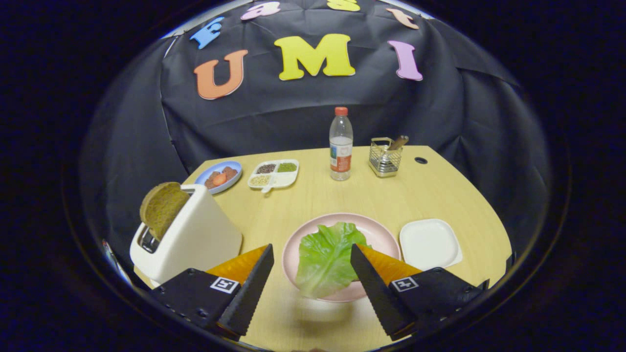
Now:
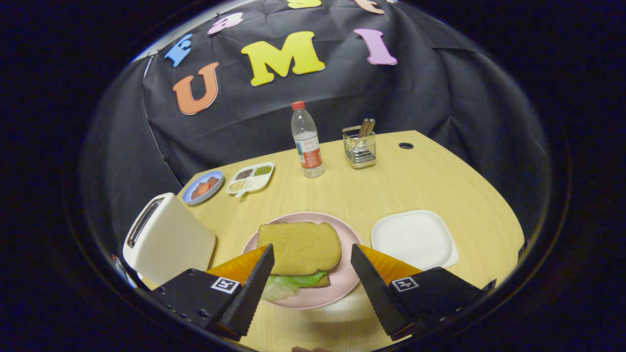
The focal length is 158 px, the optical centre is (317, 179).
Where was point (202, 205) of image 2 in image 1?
[218, 196]
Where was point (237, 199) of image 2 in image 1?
[262, 194]
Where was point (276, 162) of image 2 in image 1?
[299, 160]
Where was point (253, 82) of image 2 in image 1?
[282, 76]
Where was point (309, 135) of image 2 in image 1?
[346, 141]
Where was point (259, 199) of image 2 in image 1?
[287, 197]
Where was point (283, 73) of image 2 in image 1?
[314, 72]
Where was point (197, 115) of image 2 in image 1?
[217, 101]
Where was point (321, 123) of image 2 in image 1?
hidden
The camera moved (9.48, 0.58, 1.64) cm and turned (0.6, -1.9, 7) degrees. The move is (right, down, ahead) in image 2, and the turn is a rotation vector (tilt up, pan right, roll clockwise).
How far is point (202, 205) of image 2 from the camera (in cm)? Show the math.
In image 1: (218, 196)
Lens distortion: too large to triangulate
Estimated depth ≈ 41.9 cm
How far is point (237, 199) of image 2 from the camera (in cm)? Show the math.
In image 1: (262, 194)
Lens distortion: too large to triangulate
Estimated depth ≈ 41.7 cm
